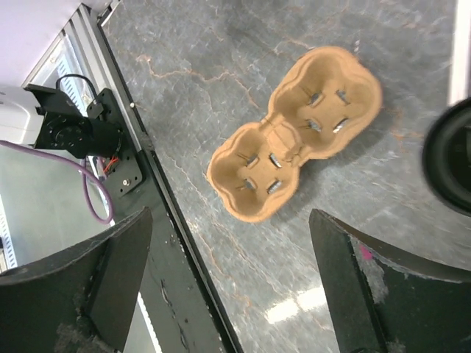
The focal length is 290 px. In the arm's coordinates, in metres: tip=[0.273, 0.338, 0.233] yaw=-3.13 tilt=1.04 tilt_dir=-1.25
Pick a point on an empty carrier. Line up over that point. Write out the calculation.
Empty carrier: at (294, 132)
Going straight down, the gripper lands at: (317, 209)
Gap right in the image ~ -0.012 m
Gap up in the image ~ 0.085 m
Image right, in the arm's axes = (cos(yaw), sin(yaw)) = (cos(-3.13), sin(-3.13)) = (-1.000, -0.012)
Image up, in the arm's axes = (-sin(yaw), cos(yaw)) = (0.012, -1.000)
Move = gap right * image right + gap up * image up = -0.012 * (-1.000, -0.012) + 0.085 * (0.012, -1.000) = (0.013, -0.085) m
New position = tip + move = (0.273, 0.338) + (0.013, -0.085) = (0.286, 0.253) m
Length of the move = sqrt(0.013**2 + (-0.085)**2) = 0.086 m
Already lined up (within 0.02 m)? 0.086 >= 0.02, so no
